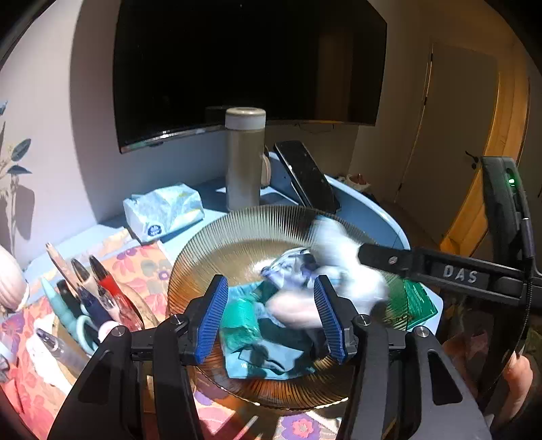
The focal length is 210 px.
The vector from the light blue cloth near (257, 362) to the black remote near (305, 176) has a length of thirty-one centimetres.
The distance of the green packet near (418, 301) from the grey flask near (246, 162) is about thirty-nine centimetres.
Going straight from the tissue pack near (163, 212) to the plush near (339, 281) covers twenty-nine centimetres.
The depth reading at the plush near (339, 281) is seventeen centimetres.
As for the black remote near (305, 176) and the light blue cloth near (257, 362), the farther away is the black remote.
